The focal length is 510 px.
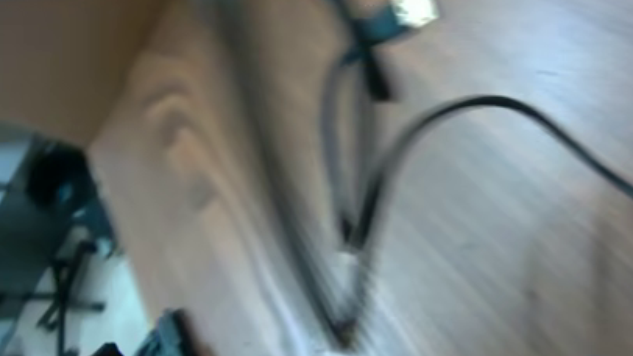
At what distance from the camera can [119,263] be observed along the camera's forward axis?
2.279 meters

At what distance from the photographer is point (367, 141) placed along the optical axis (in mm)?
434

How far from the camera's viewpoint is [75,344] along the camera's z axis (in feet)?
7.916

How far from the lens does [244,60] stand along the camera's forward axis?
58.8cm

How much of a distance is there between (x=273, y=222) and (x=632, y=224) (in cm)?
31.2

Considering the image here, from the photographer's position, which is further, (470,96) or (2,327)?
(2,327)

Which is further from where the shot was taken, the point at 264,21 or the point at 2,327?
the point at 2,327

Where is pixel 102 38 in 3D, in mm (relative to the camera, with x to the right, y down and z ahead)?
(-300, -197, 743)

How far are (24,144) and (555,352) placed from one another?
93.08 inches

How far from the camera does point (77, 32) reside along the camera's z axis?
0.723 m

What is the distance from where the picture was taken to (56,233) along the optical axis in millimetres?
2606

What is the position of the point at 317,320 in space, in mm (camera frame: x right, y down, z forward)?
(2, 122, 428)

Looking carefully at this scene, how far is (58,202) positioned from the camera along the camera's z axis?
2111 mm

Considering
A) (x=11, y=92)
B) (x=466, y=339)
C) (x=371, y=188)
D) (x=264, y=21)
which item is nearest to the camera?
(x=466, y=339)

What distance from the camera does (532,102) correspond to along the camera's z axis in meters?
0.338

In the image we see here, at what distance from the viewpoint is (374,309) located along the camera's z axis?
15.37 inches

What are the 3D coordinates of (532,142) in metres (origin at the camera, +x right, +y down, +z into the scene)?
(0.146, -0.024, 0.332)

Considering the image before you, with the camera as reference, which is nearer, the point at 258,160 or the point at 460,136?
the point at 460,136

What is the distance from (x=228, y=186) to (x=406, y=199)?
0.234 m

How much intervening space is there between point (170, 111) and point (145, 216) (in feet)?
0.459

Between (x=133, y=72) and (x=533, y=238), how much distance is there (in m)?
0.655

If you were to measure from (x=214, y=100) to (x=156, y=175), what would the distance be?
13.5 centimetres

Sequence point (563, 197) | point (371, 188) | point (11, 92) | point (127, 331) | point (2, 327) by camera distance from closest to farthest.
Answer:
point (563, 197) < point (371, 188) < point (11, 92) < point (127, 331) < point (2, 327)
